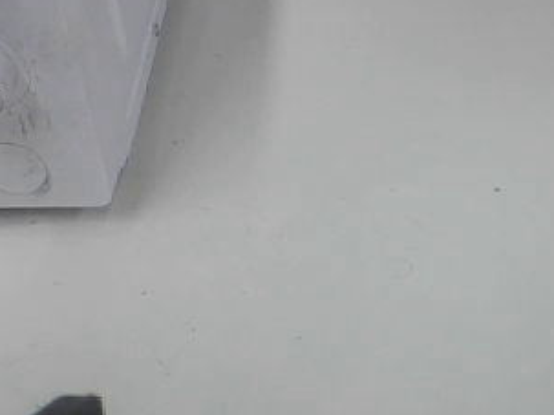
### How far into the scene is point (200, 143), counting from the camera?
57 cm.

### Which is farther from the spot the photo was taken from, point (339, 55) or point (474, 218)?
Point (339, 55), it's more distant.

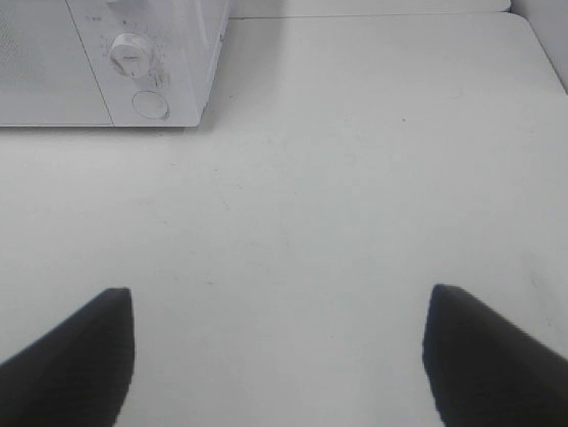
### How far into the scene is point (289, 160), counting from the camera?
52 cm.

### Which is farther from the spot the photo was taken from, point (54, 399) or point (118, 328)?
Point (118, 328), it's more distant.

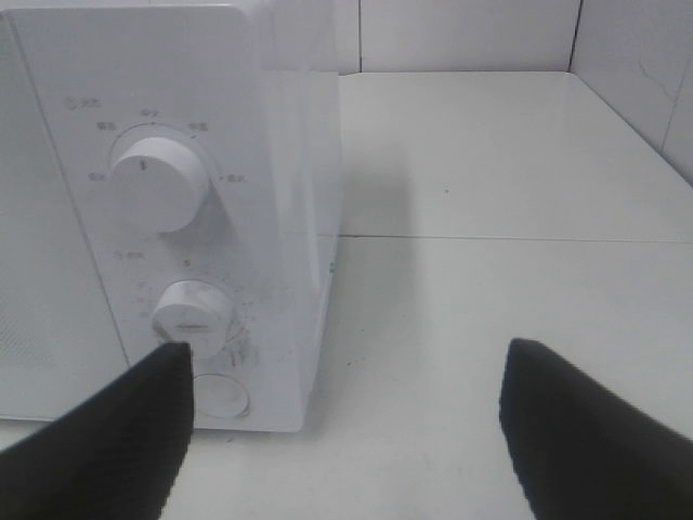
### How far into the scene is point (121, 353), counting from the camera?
29 cm.

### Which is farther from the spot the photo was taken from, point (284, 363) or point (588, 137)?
Point (588, 137), it's more distant.

